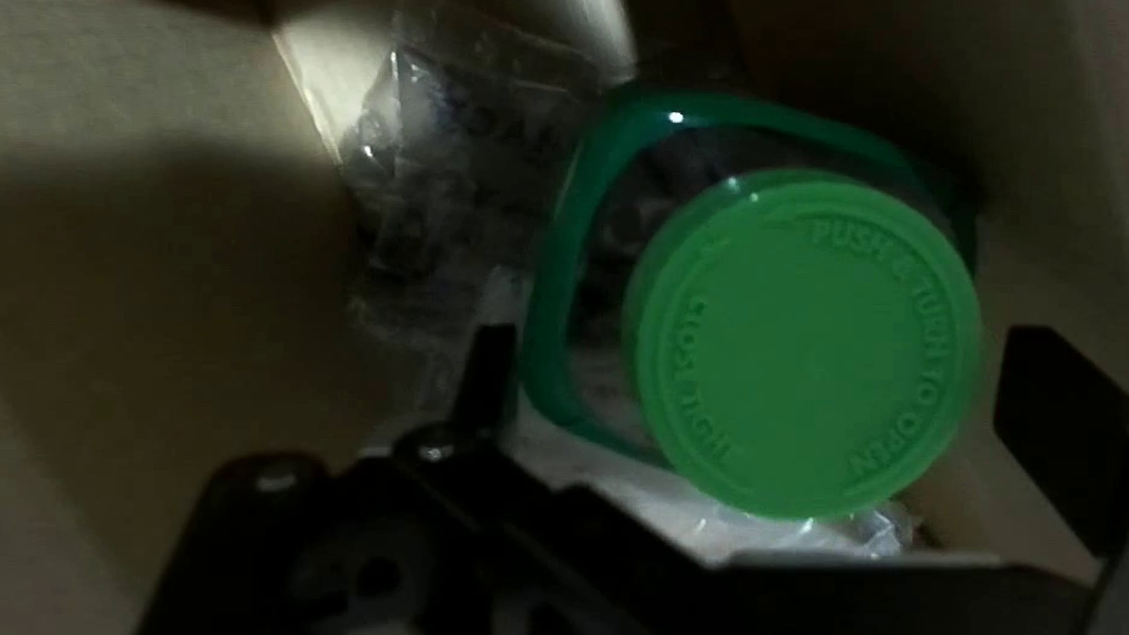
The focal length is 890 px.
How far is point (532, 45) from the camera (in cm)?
33.0
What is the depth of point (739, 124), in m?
0.16
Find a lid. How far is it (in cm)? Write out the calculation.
Pixel: (801, 298)
Edges: (625, 343), (979, 343)
Apparent size = 979 − 625 = 354 px
True size ≈ 5.7 cm
Depth = focal length × true size ÷ apparent size = 890 × 5.7 ÷ 354 = 14.3 cm
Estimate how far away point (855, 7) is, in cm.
21.2
